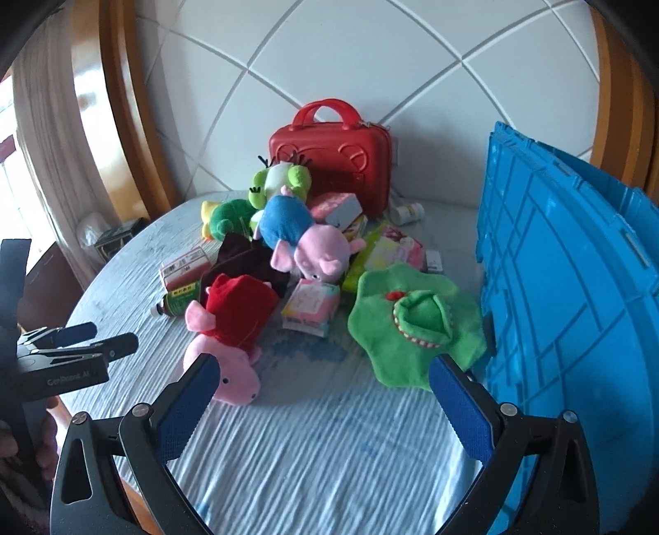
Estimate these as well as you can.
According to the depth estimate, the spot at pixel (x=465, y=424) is 7 centimeters from the camera.
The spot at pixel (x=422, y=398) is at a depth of 30 centimeters.
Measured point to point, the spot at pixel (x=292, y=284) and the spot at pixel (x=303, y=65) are 58 centimeters apart.
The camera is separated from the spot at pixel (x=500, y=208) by 26 centimeters.
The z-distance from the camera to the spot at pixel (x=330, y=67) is 49 centimeters.
